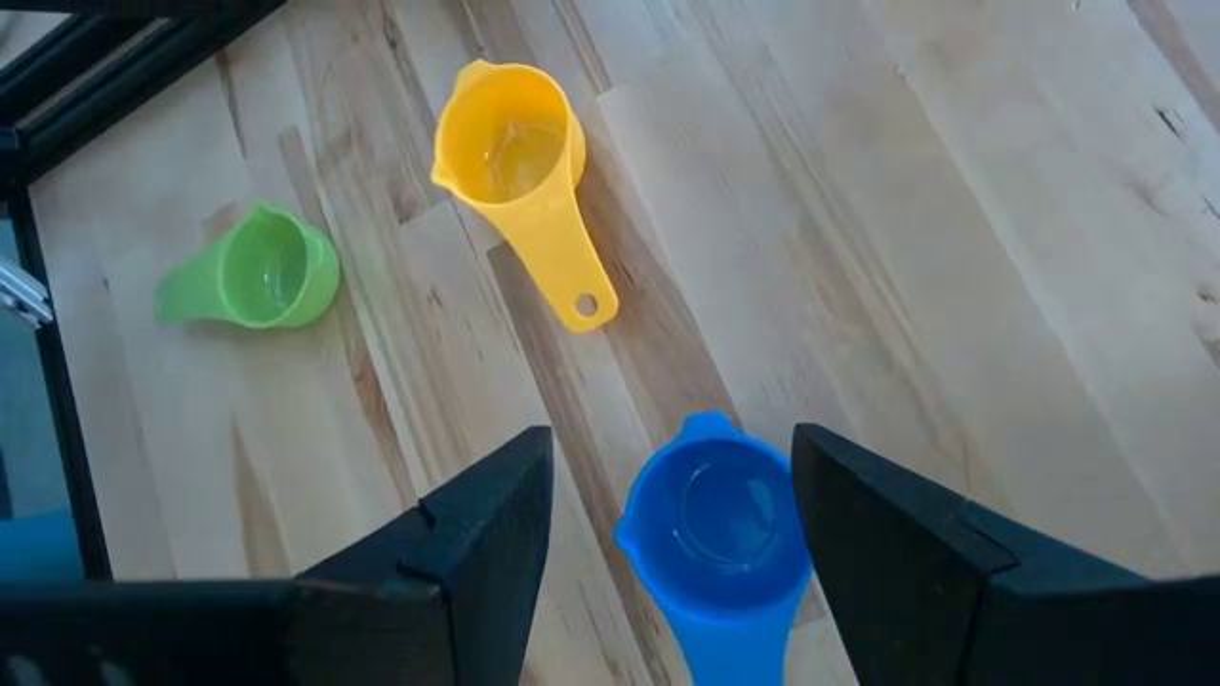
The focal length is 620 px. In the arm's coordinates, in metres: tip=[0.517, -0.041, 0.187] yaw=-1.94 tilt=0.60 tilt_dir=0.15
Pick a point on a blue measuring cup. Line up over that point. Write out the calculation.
Blue measuring cup: pixel (710, 536)
Going straight down, the gripper lands at: (765, 445)
Offset right in the picture ≈ -0.030 m
Offset up in the picture ≈ -0.041 m
Picture right, in the arm's axes = (cos(yaw), sin(yaw)) = (cos(-1.94), sin(-1.94)) = (-0.361, -0.933)
Picture up, in the arm's axes = (-sin(yaw), cos(yaw)) = (0.933, -0.361)
Move = offset right × picture right + offset up × picture up = -0.030 × (-0.361, -0.933) + (-0.041) × (0.933, -0.361) = (-0.027, 0.043) m
New position = tip + move = (0.517, -0.041) + (-0.027, 0.043) = (0.490, 0.002) m
Distance to move = √((-0.027)² + 0.043²) = 0.051 m
Lined up already (within 0.02 m)? 0.051 ≥ 0.02, so no
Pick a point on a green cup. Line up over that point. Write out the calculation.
Green cup: pixel (260, 279)
Going straight down, the gripper lands at: (765, 445)
Offset right in the picture ≈ -0.291 m
Offset up in the picture ≈ 0.095 m
Picture right, in the arm's axes = (cos(yaw), sin(yaw)) = (cos(-1.94), sin(-1.94)) = (-0.361, -0.933)
Picture up, in the arm's axes = (-sin(yaw), cos(yaw)) = (0.933, -0.361)
Move = offset right × picture right + offset up × picture up = -0.291 × (-0.361, -0.933) + 0.095 × (0.933, -0.361) = (0.194, 0.237) m
New position = tip + move = (0.517, -0.041) + (0.194, 0.237) = (0.711, 0.196) m
Distance to move = √(0.194² + 0.237²) = 0.306 m
Lined up already (within 0.02 m)? 0.306 ≥ 0.02, so no
